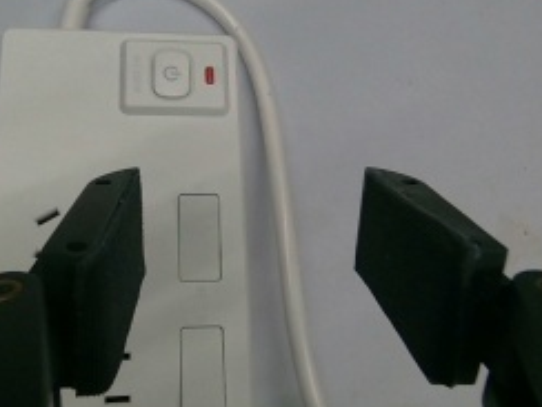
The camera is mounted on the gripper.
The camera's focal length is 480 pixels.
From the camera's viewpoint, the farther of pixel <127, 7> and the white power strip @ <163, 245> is pixel <127, 7>.
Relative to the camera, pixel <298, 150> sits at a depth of 202 millimetres.
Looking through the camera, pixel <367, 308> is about 194 millimetres away.
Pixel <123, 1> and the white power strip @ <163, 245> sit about 112 millimetres from each other.
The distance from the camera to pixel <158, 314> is 152 millimetres.
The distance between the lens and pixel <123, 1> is 199 millimetres.
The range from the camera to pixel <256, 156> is 196 millimetres.
